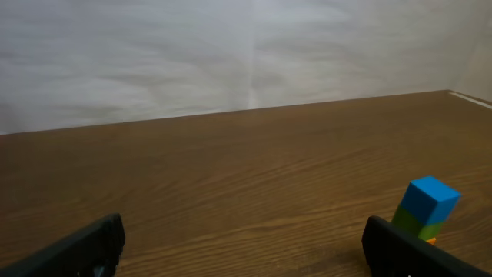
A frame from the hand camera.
Input: Give the distance from the end effector fingertips to the blue cube @ [427, 198].
a. 0.277 metres b. 0.127 metres c. 0.188 metres
Output: c
